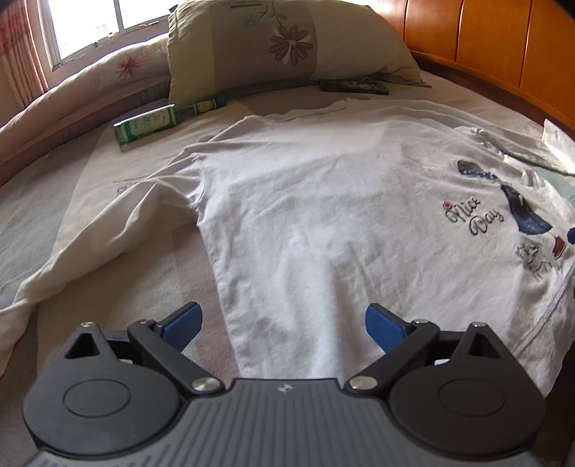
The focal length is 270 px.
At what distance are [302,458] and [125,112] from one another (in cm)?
88.8

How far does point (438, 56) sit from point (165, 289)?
1074 millimetres

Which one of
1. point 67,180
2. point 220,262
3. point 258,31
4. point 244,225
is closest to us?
point 220,262

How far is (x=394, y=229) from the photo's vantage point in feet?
0.726

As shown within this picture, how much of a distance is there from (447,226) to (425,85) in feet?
1.930

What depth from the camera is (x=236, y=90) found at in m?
0.529

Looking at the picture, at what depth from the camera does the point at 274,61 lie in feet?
1.631

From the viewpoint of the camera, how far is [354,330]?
0.530 ft

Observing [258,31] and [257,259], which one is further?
[258,31]

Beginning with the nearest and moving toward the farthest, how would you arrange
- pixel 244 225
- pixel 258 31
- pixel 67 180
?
pixel 244 225 < pixel 67 180 < pixel 258 31

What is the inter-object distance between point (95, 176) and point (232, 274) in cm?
35.7

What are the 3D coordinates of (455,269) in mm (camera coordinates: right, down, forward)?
(140, 23, 186)

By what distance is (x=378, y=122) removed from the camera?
375 millimetres

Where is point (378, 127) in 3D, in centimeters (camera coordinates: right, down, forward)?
(14.1, -17.3, 35.8)

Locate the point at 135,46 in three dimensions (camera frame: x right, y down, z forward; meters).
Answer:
(-0.437, -0.574, 0.534)

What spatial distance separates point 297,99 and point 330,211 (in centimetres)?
35.8

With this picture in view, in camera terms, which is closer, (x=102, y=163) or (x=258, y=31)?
(x=102, y=163)

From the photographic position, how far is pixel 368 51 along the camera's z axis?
52.1 cm

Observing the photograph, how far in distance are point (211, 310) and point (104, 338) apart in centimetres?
11.3

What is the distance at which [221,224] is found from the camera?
0.240 metres

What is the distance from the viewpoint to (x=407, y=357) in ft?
0.227

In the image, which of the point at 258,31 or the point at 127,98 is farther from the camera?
the point at 127,98

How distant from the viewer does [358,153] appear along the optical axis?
0.307 m
